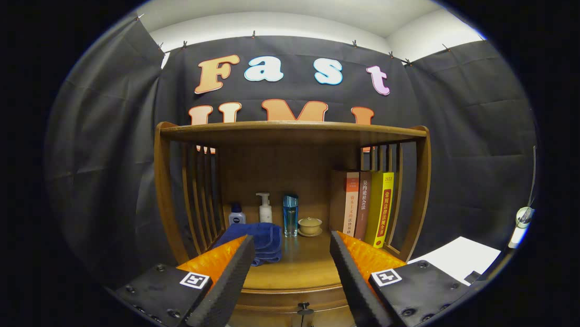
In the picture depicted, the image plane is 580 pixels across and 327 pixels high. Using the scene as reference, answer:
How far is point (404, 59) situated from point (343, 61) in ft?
2.676

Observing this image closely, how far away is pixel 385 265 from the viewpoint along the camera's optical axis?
75 millimetres

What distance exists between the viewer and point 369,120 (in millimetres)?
929

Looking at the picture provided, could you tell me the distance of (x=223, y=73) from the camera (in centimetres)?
83.3

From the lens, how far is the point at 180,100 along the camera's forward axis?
814mm

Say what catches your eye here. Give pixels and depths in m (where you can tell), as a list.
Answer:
- folded blue towel (258, 237): 0.439 m
- small dark knob (304, 306)
- blue bottle (290, 213): 0.583 m
- countertop (297, 272): 0.354 m
- lidded cup (310, 226): 0.559 m
- shelf (293, 129): 0.277 m

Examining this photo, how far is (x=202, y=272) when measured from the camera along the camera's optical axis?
7.3cm

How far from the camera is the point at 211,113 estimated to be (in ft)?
2.743

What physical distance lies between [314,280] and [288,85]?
3.241 feet

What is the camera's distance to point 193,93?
818 millimetres

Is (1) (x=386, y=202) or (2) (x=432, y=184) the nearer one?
(1) (x=386, y=202)

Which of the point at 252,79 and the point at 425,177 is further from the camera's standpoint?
the point at 252,79

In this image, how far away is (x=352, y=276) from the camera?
0.071 meters

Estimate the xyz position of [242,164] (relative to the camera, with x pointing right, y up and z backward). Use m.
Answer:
(-0.178, -0.005, -0.631)

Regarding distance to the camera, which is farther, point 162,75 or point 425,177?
point 162,75

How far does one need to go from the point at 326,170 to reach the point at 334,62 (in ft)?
2.734

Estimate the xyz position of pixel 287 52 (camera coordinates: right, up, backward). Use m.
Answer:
(-0.016, 0.803, -0.871)

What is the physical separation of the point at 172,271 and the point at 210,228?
1.616 ft
